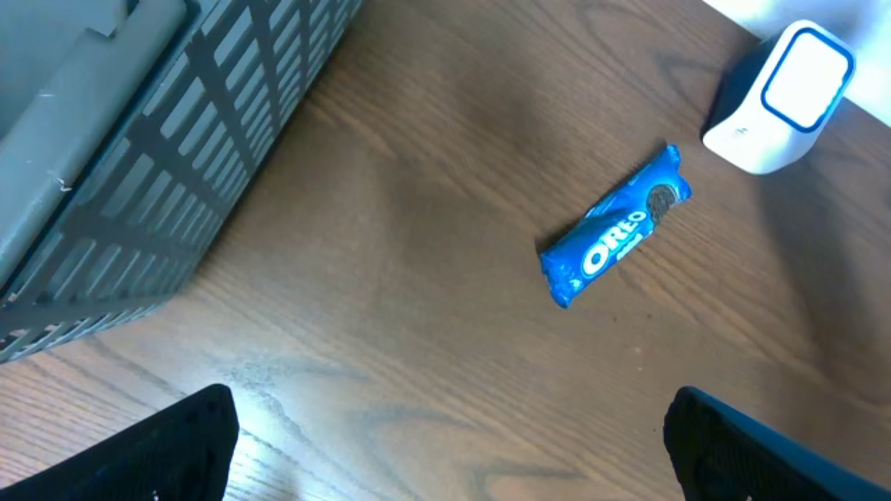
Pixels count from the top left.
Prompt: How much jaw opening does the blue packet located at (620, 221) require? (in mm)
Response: 55 mm

